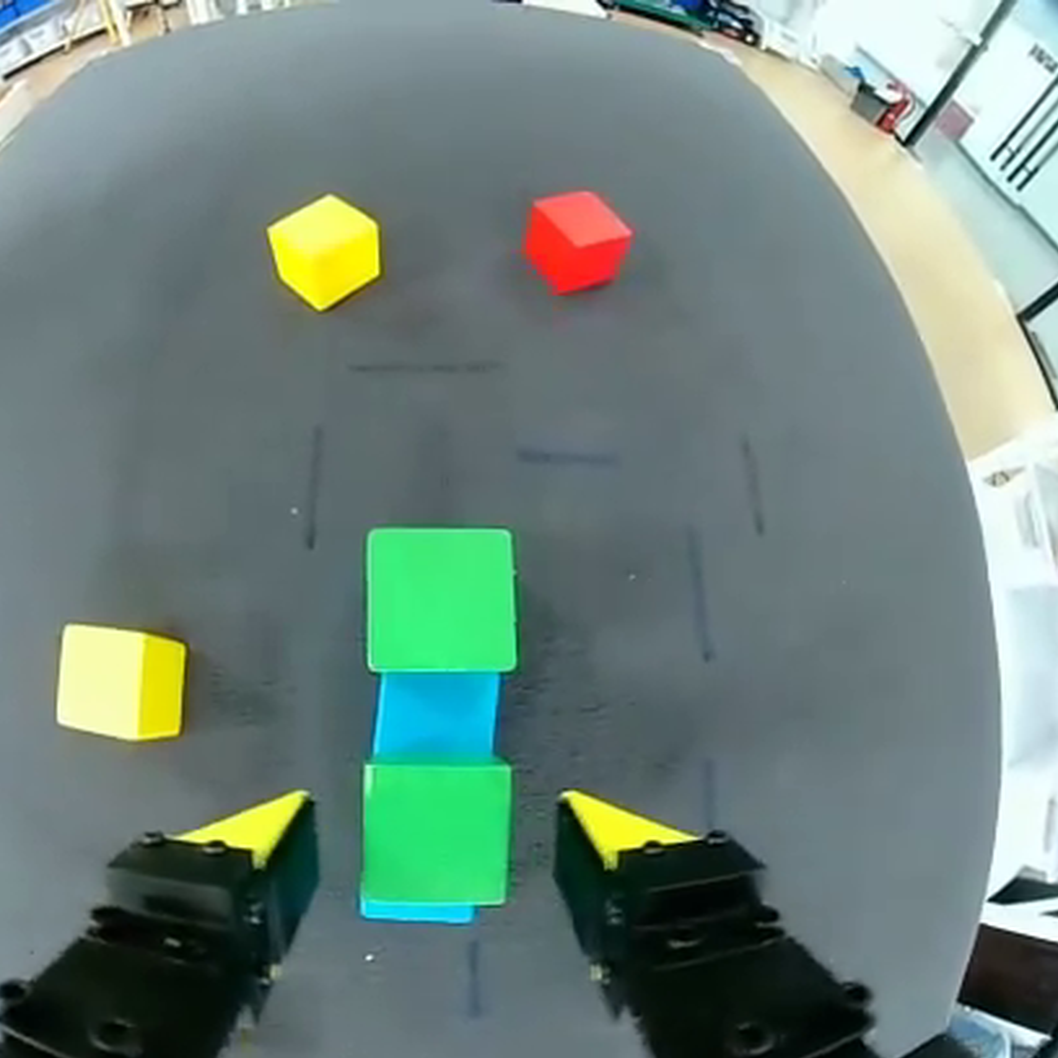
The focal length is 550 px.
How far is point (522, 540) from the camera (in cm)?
17.5
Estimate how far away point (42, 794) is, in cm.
14.9
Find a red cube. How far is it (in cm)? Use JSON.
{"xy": [579, 239], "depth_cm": 16.9}
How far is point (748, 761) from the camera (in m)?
0.166
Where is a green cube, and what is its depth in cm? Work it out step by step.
Location: (442, 582)
Edges: (369, 600), (514, 600)
Apparent size = 514 - 369 = 145 px
Real size ≈ 3.0 cm
Distance = focal length * real size / apparent size = 550 * 3.0 / 145 = 11.4 cm
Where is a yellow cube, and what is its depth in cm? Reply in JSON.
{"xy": [325, 245], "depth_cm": 16.0}
